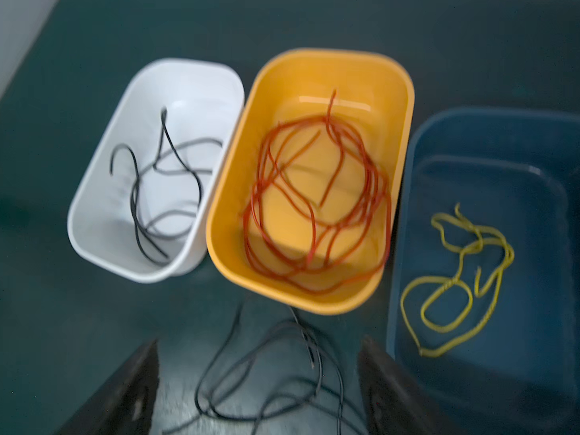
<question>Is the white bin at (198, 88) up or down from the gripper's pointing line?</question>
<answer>Up.</answer>
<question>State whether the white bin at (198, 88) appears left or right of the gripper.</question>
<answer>Left.</answer>
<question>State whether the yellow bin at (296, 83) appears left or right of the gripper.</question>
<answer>Right.</answer>
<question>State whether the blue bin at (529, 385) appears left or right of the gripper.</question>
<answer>Right.</answer>
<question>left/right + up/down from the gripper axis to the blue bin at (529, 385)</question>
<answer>Right by 22.5 centimeters and down by 13.9 centimeters.</answer>
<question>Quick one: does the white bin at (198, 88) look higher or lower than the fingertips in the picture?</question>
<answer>Higher.</answer>
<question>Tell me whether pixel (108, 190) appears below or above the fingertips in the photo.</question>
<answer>Above.</answer>
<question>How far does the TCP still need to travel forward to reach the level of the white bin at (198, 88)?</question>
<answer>32.8 centimeters.</answer>
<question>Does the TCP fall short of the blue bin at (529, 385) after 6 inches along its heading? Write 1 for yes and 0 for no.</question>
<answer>0</answer>
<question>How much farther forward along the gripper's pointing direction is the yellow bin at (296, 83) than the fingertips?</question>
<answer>29.6 centimeters.</answer>
